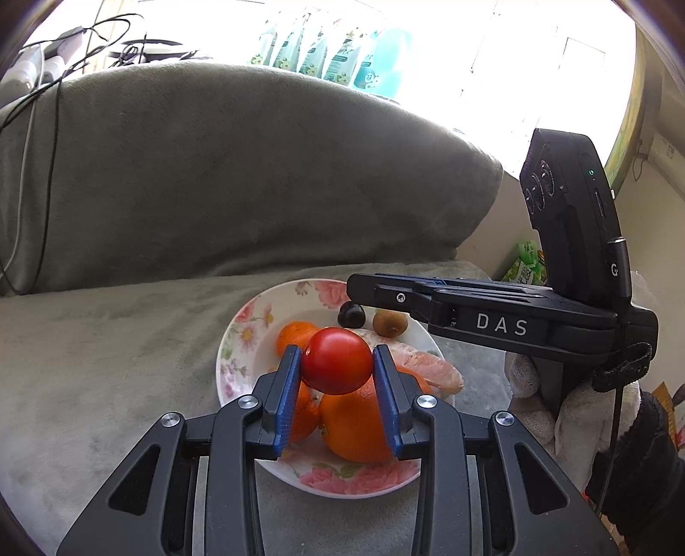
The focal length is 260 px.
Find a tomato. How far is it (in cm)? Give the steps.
Pixel: (336, 363)
Endpoints: (305, 348), (370, 376)
Apparent size = sqrt((370 - 305)^2 + (376 - 348)^2) = 71 px
Real size: about 3.1 cm
Distance = focal length * real size / apparent size = 260 * 3.1 / 71 = 11.4 cm
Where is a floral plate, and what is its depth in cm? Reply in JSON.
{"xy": [308, 466], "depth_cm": 12.8}
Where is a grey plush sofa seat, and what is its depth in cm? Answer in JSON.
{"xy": [203, 186], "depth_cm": 19.4}
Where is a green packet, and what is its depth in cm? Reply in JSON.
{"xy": [529, 269], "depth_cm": 60.1}
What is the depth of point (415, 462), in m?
0.139
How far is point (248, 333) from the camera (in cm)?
18.1
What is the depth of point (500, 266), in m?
0.663
